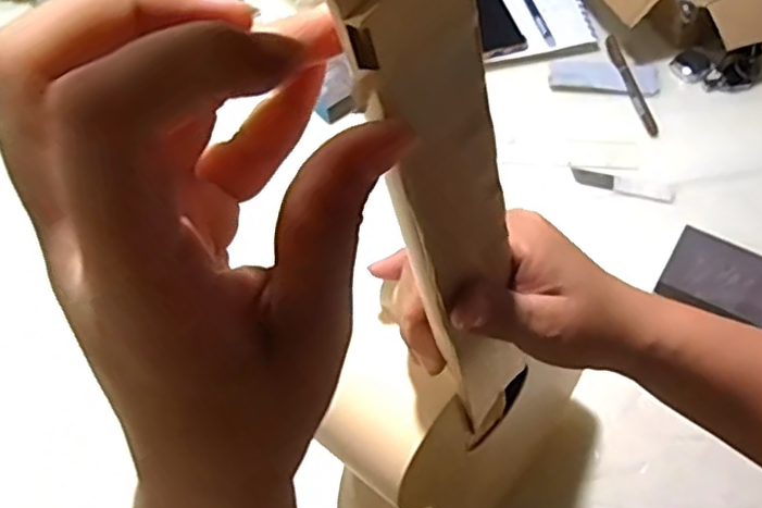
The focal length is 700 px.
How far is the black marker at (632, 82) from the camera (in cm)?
75.2
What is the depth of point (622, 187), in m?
0.69
